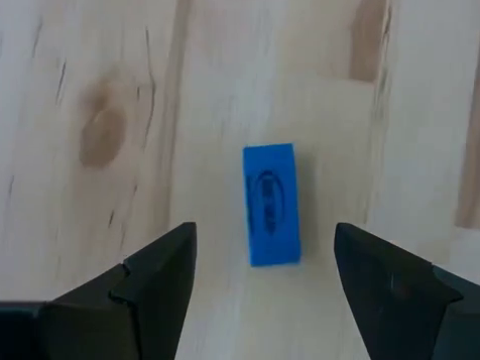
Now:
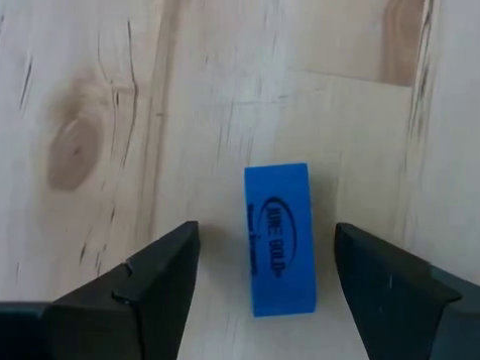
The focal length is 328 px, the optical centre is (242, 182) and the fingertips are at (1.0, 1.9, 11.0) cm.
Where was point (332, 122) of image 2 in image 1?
[311, 113]
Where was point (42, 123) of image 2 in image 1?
[75, 114]
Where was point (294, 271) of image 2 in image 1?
[283, 229]
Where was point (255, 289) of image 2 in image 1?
[252, 244]
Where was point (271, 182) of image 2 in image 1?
[265, 158]
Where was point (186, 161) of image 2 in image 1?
[195, 143]
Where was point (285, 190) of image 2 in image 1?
[276, 164]
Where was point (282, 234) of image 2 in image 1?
[273, 200]
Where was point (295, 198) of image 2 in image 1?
[284, 171]
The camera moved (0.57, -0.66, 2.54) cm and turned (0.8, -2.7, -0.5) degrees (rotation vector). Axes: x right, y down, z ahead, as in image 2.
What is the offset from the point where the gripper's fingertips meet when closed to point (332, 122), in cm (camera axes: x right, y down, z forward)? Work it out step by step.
In image 1: (311, 113)
Lens distortion: small
With the camera's turn undone = (311, 113) rotated by (-0.8, 2.7, 0.5) degrees = (328, 118)
Disparity in x = 328 - 332 = -4 px, too small to triangulate
Estimated depth ~ 10.3 cm
Right of the camera = (x - centre x) * depth / focal length = (332 - 242) * 10.3 / 328 = 2.8 cm
Down from the camera = (y - centre y) * depth / focal length = (122 - 182) * 10.3 / 328 = -1.9 cm
Offset = (right, down, depth) - fingertips = (2.8, -1.9, 10.3) - (1.0, 1.9, 11.0) = (1.8, -3.8, -0.7) cm
Between the fingers? no
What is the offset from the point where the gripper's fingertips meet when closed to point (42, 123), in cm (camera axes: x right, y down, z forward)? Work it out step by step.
In image 1: (75, 114)
Lens distortion: small
With the camera's turn undone = (75, 114) rotated by (-0.8, 2.7, 0.5) degrees = (95, 119)
Disparity in x = 95 - 42 = 53 px
Pixels from centre = 95 - 242 = -147 px
Depth = (focal length * move right - pixels from centre * move ahead) / disparity = (328 * 0.57 - (-147) * 2.54) / 53 = (186.96 - (-373.38)) / 53 = 560.34 / 53 = 10.6 cm
Right of the camera = (x - centre x) * depth / focal length = (42 - 242) * 10.6 / 328 = -6.5 cm
Down from the camera = (y - centre y) * depth / focal length = (123 - 182) * 10.6 / 328 = -1.9 cm
Offset = (right, down, depth) - fingertips = (-6.5, -1.9, 10.6) - (1.0, 1.9, 11.0) = (-7.5, -3.8, -0.4) cm
Between the fingers? no
